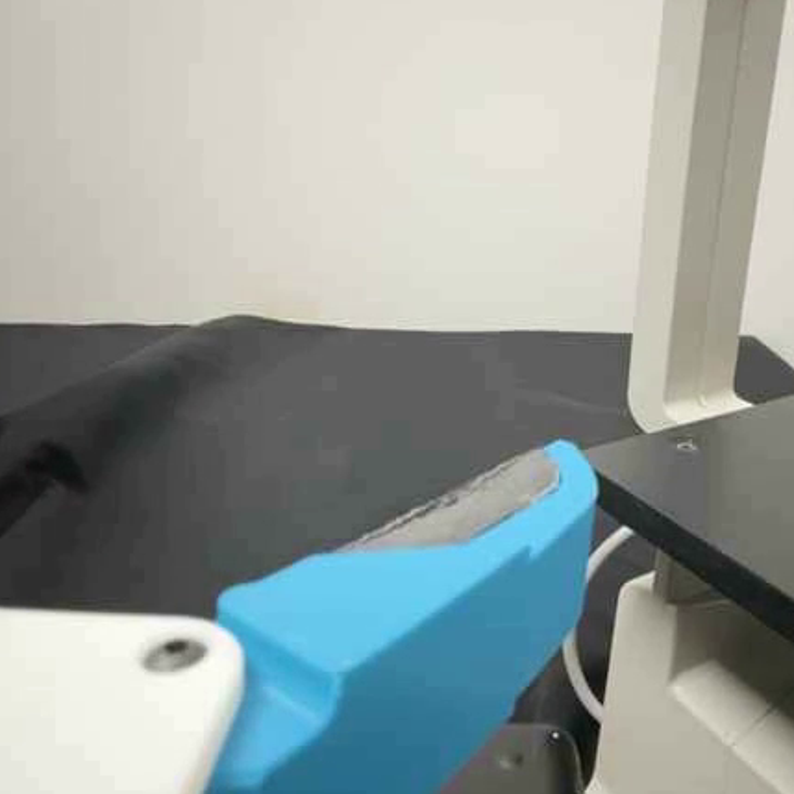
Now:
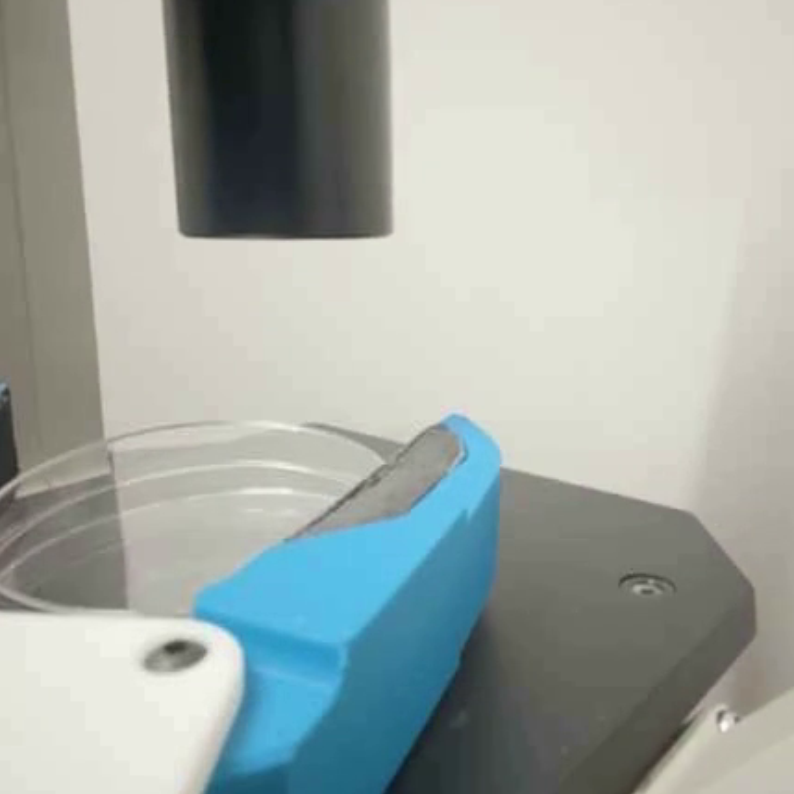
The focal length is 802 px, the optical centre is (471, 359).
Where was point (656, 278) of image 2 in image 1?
out of view
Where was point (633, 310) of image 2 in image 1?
out of view
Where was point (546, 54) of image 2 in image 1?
out of view
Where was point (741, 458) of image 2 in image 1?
out of view
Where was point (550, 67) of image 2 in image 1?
out of view
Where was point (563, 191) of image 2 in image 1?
out of view
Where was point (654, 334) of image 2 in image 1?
out of view
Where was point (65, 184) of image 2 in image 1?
[746, 254]
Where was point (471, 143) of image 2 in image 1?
out of view
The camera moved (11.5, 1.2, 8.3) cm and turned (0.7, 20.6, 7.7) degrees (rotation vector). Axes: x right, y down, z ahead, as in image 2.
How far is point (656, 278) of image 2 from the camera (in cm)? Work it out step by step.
Match in image 1: out of view, so can't triangulate
Depth ≈ 31.0 cm
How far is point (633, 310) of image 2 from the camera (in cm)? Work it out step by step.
Match in image 1: out of view, so can't triangulate
Depth ≈ 31.7 cm
